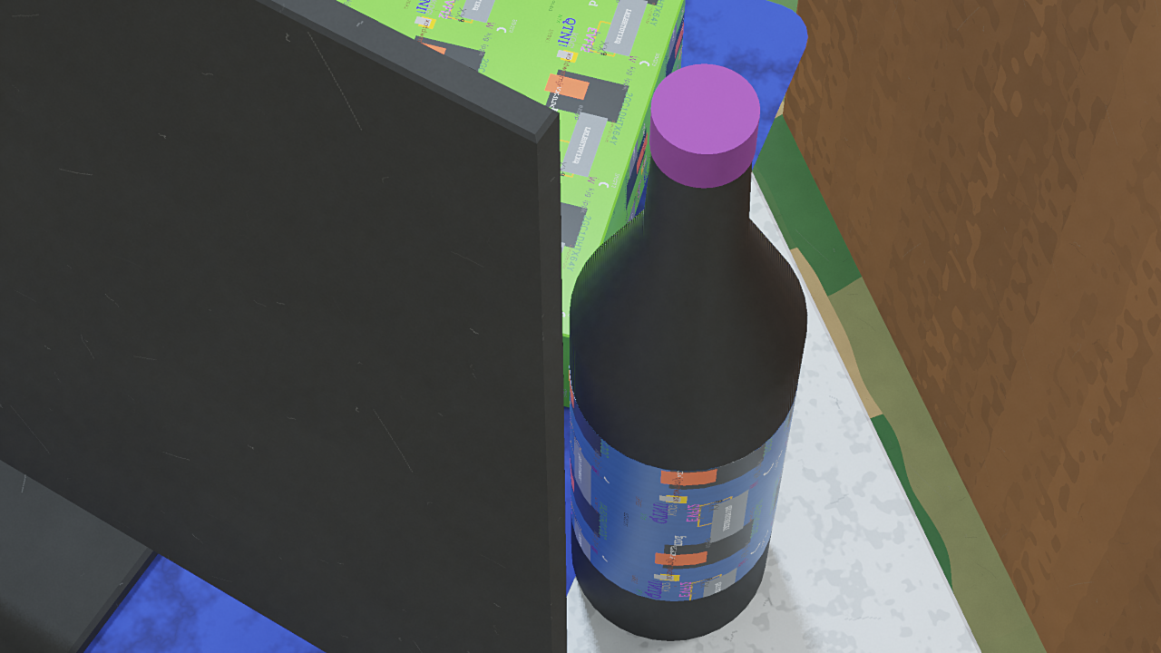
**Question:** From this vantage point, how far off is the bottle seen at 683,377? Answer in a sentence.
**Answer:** It's about 70.3 cm away.

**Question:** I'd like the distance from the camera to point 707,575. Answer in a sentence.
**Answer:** The camera is 82.4 cm from point 707,575.

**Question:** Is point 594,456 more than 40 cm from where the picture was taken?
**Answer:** yes

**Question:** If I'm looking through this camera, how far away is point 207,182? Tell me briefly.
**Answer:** Depth: 51.7 cm.

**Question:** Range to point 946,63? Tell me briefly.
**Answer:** About 136.1 cm.

